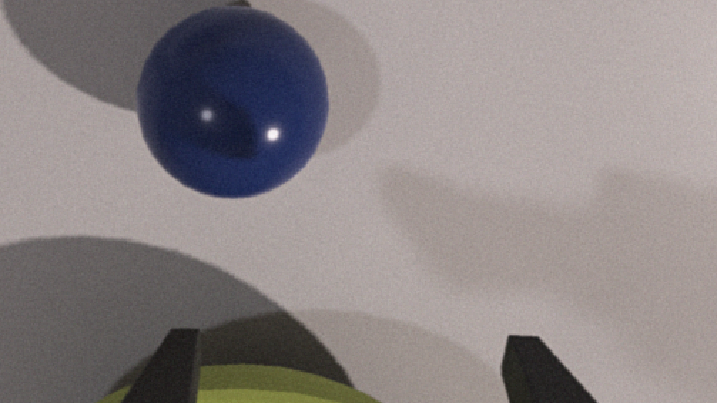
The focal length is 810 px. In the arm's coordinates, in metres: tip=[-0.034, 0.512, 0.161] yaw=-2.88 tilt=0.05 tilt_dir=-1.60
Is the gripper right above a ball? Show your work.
Ball: pixel (233, 101)
Where the gripper would land: (322, 123)
Gap right in the image ≈ -0.021 m
Gap up in the image ≈ 0.023 m
Image right, in the arm's axes = (cos(yaw), sin(yaw)) = (cos(-2.88), sin(-2.88)) = (-0.966, -0.259)
Image up, in the arm's axes = (-sin(yaw), cos(yaw)) = (0.259, -0.966)
Move = gap right × image right + gap up × image up = -0.021 × (-0.966, -0.259) + 0.023 × (0.259, -0.966) = (0.026, -0.017) m
New position = tip + move = (-0.034, 0.512) + (0.026, -0.017) = (-0.008, 0.495) m
Distance to move = √(0.026² + (-0.017)²) = 0.031 m
Lined up (within 0.02 m)? 0.031 ≥ 0.02, so no
